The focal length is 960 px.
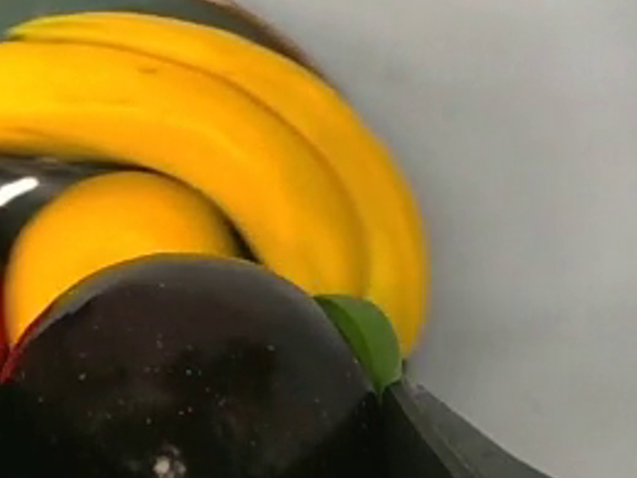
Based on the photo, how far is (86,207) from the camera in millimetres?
263

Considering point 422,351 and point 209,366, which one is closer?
point 209,366

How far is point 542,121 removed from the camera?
34.0 cm

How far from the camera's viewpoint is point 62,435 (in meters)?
0.124

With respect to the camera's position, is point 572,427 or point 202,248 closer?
point 202,248

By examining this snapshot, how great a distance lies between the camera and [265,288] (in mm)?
143

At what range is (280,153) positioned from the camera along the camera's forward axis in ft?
0.816

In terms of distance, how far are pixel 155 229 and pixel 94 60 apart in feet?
0.158

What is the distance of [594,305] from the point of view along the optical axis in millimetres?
333

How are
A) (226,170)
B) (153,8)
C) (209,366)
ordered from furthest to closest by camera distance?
(153,8) > (226,170) > (209,366)

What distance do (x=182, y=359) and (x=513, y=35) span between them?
0.813 feet

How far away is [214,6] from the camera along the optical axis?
0.307 metres

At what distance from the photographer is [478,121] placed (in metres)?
0.338

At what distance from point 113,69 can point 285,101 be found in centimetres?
4.6

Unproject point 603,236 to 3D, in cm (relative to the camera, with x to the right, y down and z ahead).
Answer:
(9.5, 0.0, 33.6)

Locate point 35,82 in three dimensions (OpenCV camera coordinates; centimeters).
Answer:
(-7.4, -4.1, 24.7)

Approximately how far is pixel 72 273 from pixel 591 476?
0.185 m

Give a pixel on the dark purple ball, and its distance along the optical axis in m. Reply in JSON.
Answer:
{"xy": [194, 462], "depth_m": 0.121}
